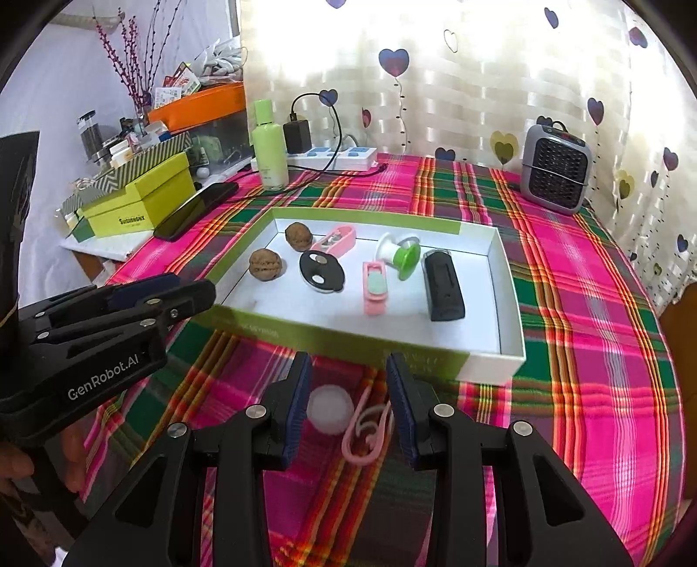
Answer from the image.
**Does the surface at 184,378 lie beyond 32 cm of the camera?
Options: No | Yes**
No

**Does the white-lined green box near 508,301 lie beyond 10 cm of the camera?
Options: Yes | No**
Yes

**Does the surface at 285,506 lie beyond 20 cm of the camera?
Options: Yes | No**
No

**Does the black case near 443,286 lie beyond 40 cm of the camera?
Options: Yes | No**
No

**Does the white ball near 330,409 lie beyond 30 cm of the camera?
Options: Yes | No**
No

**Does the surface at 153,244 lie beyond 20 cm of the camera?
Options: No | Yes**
Yes

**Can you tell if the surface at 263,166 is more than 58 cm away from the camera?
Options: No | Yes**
No

